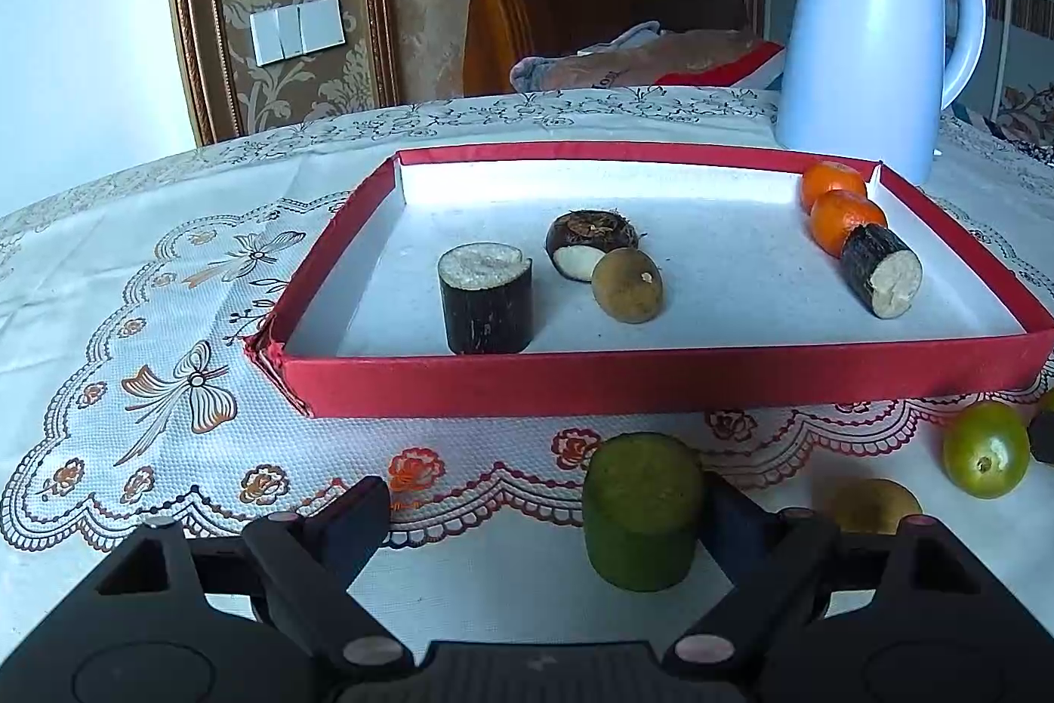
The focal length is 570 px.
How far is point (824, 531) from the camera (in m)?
0.09
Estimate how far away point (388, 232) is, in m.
0.30
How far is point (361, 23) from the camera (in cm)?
86.1
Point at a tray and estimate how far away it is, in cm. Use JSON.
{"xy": [762, 322], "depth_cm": 22.9}
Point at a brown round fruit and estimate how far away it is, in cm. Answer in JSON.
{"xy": [627, 285], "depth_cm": 21.7}
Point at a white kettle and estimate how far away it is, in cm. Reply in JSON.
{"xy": [867, 90], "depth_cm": 35.4}
